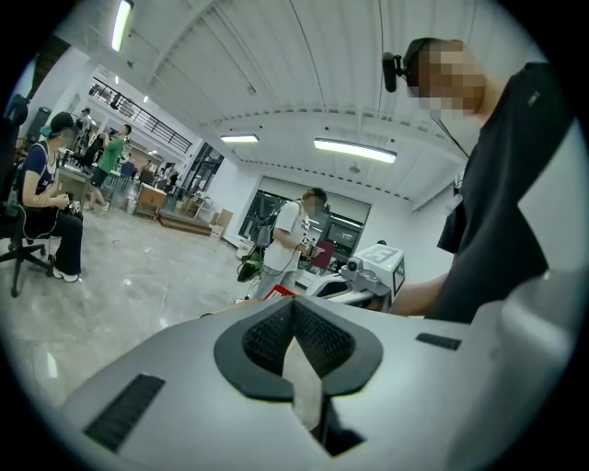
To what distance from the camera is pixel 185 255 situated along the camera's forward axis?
6.932 feet

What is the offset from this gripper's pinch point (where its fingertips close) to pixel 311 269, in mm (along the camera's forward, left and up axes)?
(3367, -459, -921)

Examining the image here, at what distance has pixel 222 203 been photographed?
4.451 meters

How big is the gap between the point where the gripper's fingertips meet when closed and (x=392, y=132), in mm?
2138

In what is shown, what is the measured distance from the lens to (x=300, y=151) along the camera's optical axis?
9.374 feet

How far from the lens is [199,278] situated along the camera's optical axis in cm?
173.0

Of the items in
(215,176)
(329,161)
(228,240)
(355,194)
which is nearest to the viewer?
(329,161)

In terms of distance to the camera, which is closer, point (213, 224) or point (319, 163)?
point (319, 163)

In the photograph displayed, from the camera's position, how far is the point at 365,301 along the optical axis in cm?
17.5

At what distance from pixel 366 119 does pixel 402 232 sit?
2511mm

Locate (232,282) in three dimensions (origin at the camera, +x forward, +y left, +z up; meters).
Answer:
(2.074, 0.987, -0.825)

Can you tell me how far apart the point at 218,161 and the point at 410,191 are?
249.50 inches

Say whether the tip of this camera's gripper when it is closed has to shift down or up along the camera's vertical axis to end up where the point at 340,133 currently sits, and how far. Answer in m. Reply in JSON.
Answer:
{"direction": "up", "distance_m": 1.638}

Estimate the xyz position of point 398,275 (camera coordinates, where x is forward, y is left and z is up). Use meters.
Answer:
(0.184, -0.165, -0.069)

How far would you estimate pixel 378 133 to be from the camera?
1.408 meters

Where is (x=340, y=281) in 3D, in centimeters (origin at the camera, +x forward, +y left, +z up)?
(21.4, -7.8, -8.2)

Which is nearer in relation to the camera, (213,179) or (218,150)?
(218,150)

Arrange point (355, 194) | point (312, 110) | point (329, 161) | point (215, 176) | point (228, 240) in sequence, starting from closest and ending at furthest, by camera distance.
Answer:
point (312, 110) < point (329, 161) < point (355, 194) < point (228, 240) < point (215, 176)

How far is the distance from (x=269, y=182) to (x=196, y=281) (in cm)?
362.1

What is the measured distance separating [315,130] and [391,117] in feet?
4.020

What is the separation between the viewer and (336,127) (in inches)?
65.09

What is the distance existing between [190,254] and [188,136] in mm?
6554

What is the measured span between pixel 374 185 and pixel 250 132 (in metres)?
3.090

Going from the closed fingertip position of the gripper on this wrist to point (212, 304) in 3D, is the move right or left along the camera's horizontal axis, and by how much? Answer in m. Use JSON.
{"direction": "left", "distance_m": 0.946}

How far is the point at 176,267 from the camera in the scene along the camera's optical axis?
5.398 feet

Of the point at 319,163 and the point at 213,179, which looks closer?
the point at 319,163

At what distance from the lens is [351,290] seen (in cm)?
18.6
